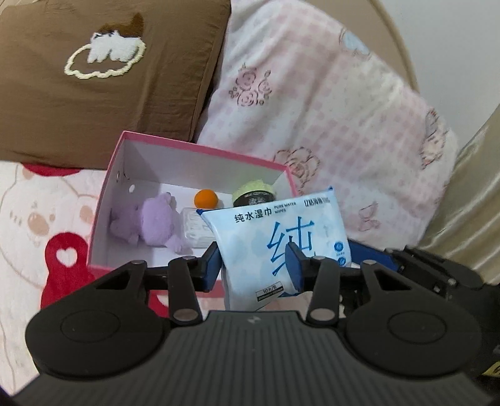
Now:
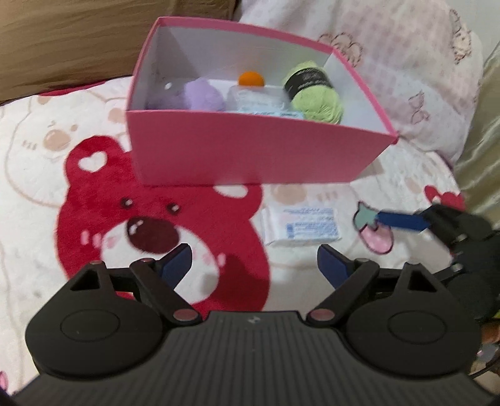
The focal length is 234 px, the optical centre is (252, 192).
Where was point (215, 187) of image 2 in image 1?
[157, 297]
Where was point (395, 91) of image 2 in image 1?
[346, 204]
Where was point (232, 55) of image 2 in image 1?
[189, 169]
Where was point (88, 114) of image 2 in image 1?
[63, 206]
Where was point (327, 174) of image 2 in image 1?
hidden
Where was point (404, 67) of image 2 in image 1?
[360, 179]
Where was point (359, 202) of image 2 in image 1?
hidden
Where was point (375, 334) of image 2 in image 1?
on the gripper
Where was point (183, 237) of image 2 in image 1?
hidden
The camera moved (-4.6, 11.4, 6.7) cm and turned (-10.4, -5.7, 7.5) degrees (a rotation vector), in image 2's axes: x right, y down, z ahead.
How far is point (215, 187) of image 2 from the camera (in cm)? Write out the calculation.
In image 1: (157, 297)
Lens distortion: too large to triangulate
Depth by eye ≈ 25.6 cm
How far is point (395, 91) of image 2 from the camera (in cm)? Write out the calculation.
In image 1: (346, 204)
Lens distortion: too large to triangulate
Depth by eye ≈ 36.9 cm
